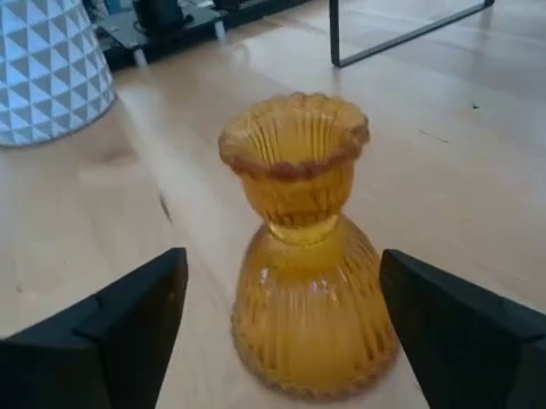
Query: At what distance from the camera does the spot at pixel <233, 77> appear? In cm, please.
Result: 35.2 centimeters
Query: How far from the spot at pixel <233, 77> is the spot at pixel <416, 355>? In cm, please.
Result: 31.5 centimeters
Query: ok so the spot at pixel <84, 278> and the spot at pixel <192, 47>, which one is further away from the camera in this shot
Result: the spot at pixel <192, 47>
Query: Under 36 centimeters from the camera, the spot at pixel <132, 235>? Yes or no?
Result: yes
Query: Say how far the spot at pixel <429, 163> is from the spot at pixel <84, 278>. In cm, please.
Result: 20.2 centimeters
